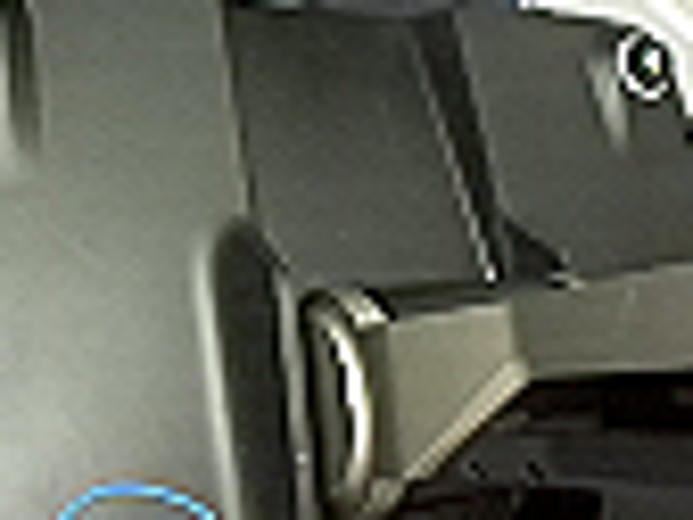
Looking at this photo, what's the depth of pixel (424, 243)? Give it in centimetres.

Approx. 55cm.

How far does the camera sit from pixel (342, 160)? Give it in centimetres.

Approx. 55cm.

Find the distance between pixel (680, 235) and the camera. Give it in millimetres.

Approx. 625mm.

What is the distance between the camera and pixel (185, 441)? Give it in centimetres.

Approx. 40cm.

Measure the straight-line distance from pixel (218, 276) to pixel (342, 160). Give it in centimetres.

Approx. 16cm.

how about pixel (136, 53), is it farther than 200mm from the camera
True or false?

True.

